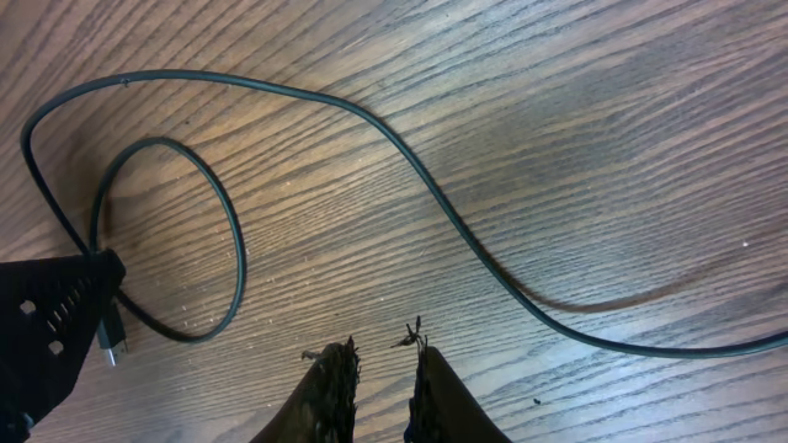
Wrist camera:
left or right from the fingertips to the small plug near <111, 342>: left
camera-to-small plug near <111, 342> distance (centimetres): 25.2
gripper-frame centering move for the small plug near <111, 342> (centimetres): left: 17.9, then down: 10.5
